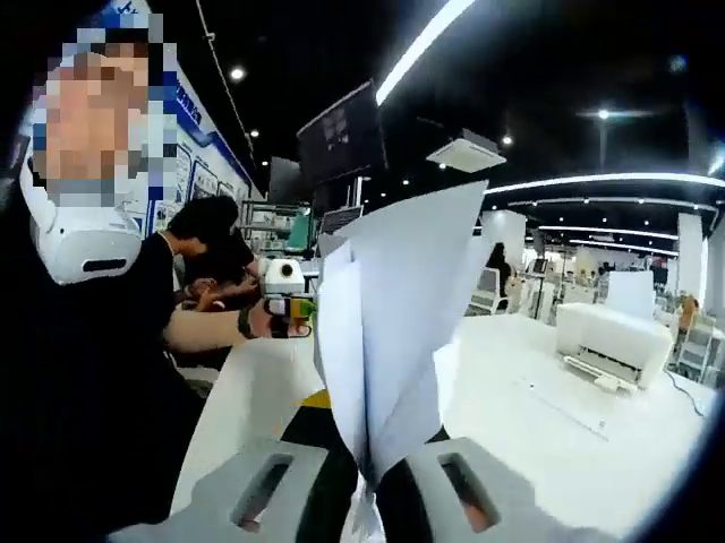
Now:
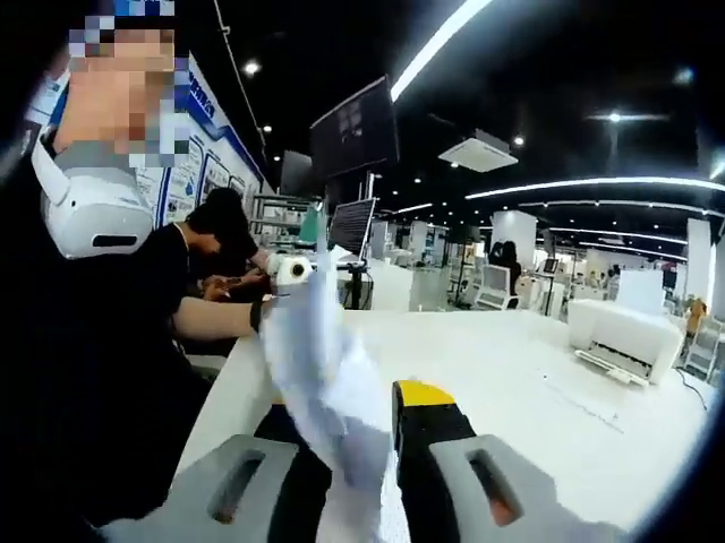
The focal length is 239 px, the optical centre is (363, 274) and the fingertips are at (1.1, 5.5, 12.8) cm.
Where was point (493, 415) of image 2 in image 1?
[479, 426]
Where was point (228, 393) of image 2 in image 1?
[223, 405]
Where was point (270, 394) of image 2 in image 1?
[265, 406]
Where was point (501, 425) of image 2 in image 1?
[486, 435]
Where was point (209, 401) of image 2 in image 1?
[205, 414]
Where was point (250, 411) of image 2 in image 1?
[246, 423]
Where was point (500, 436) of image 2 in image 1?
[476, 439]
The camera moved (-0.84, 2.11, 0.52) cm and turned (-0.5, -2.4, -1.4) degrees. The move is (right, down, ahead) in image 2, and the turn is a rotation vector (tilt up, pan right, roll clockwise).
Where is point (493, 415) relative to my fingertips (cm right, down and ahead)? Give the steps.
Match in image 1: (479, 426)
Lens distortion: too large to triangulate
Depth by eye ~ 26.3 cm
Right of the camera ~ 18.8 cm
Down from the camera ~ 20.5 cm
Offset = (right, down, depth) - fingertips = (18.8, 20.5, 26.3) - (1.1, 5.5, 12.8) = (17.7, 15.0, 13.5) cm
Between the fingers? no
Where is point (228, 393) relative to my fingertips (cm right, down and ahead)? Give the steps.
Match in image 1: (223, 405)
Lens distortion: too large to triangulate
Depth by eye ~ 26.5 cm
Right of the camera ~ -19.0 cm
Down from the camera ~ 16.7 cm
Offset = (right, down, depth) - fingertips = (-19.0, 16.7, 26.5) - (1.1, 5.5, 12.8) = (-20.1, 11.2, 13.7) cm
Between the fingers? no
